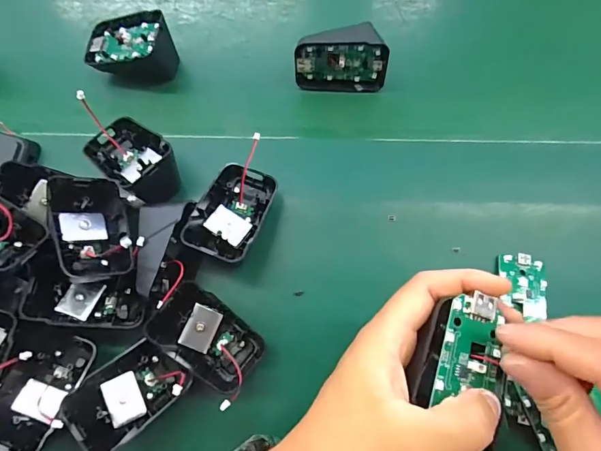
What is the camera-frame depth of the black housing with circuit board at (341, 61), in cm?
31.7
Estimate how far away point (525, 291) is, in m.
0.270
